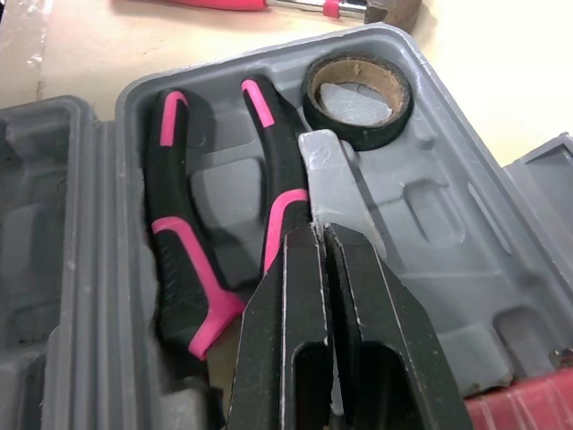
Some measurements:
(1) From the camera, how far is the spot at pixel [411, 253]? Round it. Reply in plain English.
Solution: The spot at pixel [411, 253] is at a depth of 11 cm.
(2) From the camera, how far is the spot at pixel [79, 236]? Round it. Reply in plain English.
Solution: The spot at pixel [79, 236] is at a depth of 10 cm.
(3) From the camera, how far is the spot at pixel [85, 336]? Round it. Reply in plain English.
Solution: The spot at pixel [85, 336] is at a depth of 9 cm.
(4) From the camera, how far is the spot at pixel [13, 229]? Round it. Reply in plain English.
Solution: The spot at pixel [13, 229] is at a depth of 12 cm.
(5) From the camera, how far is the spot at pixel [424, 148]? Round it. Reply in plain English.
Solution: The spot at pixel [424, 148] is at a depth of 12 cm.
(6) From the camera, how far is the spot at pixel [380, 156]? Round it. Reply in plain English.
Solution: The spot at pixel [380, 156] is at a depth of 12 cm.
